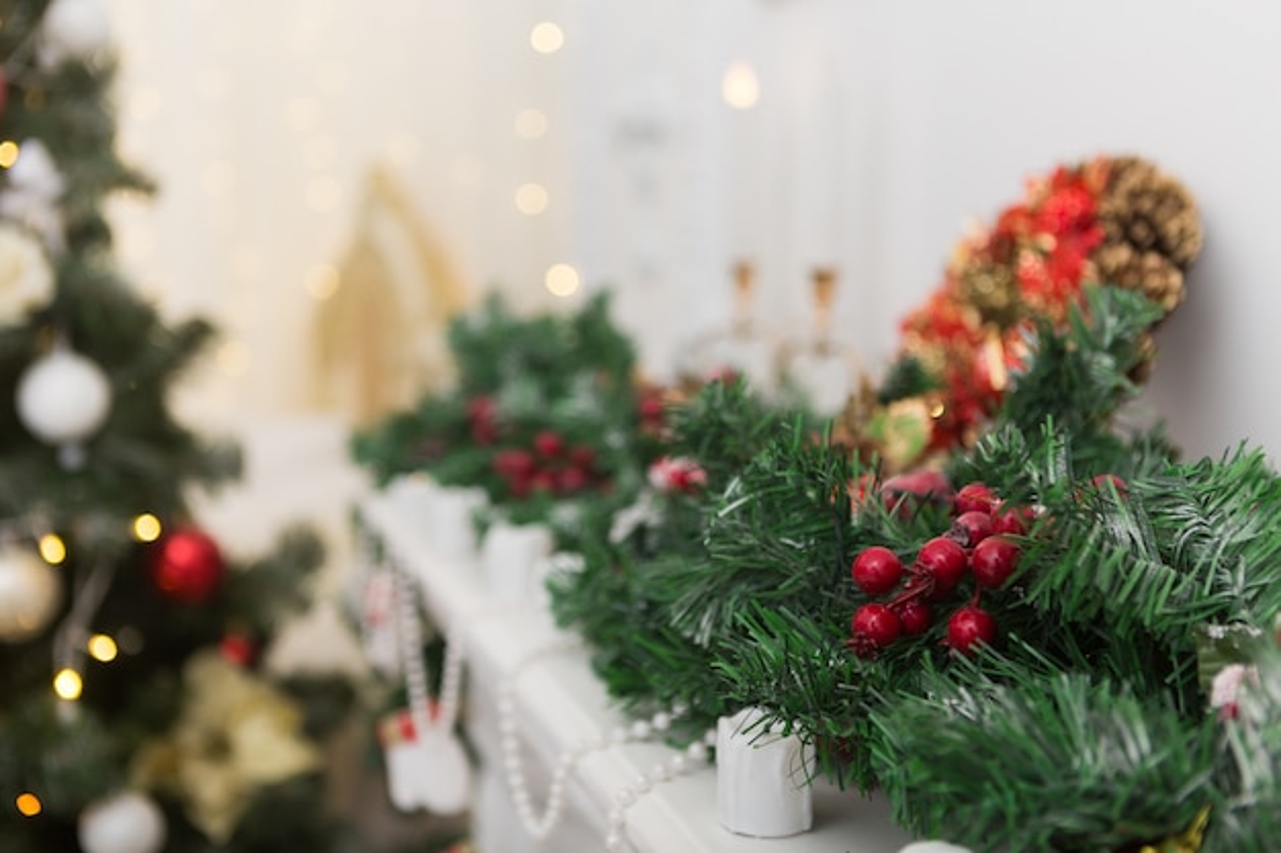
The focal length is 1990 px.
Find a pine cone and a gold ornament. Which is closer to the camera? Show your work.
Pine cone: at (1149, 213), depth ≈ 123.8 cm
Gold ornament: at (226, 745), depth ≈ 208.1 cm
Compare the depths: 123.8 < 208.1
Answer: pine cone
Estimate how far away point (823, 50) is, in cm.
189.9
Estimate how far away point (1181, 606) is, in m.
0.874
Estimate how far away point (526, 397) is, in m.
1.622
